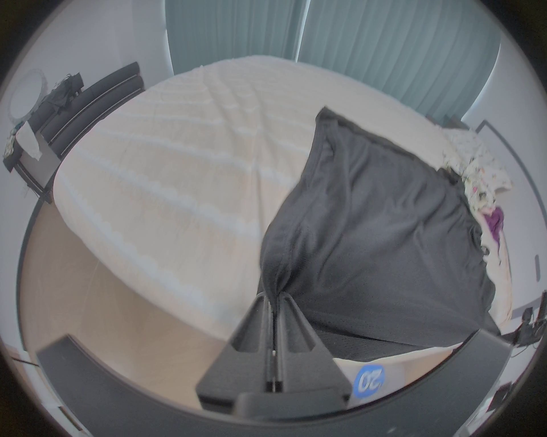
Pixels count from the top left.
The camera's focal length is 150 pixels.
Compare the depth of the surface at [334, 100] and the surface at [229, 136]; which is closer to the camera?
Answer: surface at [229, 136]
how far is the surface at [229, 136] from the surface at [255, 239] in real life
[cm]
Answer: 16.5
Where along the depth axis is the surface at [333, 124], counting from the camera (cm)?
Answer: 23.2
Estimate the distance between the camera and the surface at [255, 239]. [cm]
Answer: 13.6
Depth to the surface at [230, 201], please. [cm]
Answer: 15.2
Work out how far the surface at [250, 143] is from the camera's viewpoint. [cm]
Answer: 19.8
